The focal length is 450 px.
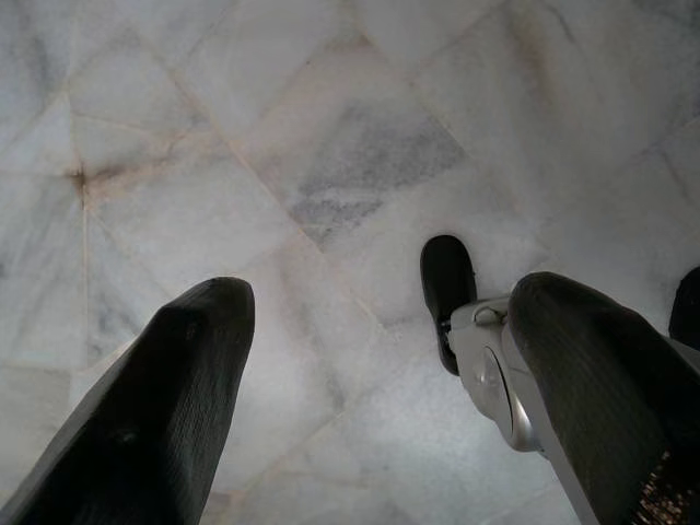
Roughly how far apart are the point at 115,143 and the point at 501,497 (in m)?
0.813

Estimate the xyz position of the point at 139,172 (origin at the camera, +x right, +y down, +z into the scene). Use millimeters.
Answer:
(-338, -143, 699)

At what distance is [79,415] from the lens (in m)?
0.066

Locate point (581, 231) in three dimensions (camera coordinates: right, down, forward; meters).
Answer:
(0.328, -0.045, 0.630)

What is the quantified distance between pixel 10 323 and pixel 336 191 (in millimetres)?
604

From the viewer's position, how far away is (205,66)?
0.674m

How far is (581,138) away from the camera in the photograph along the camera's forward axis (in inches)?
24.54

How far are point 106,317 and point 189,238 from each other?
0.198 metres

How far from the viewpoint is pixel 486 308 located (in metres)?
0.420

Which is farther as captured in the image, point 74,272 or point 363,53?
point 74,272

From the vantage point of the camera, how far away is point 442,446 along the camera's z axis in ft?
2.188

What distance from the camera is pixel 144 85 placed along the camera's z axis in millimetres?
689

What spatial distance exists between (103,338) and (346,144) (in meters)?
0.507

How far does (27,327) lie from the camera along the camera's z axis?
74.6 centimetres

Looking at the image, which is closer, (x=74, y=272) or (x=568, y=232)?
(x=568, y=232)

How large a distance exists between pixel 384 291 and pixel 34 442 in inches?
25.98

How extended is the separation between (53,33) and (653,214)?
3.149ft

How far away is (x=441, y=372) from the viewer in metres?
0.660

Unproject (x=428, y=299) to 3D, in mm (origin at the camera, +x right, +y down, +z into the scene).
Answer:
(111, 54, 651)

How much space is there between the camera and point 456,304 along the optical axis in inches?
24.64
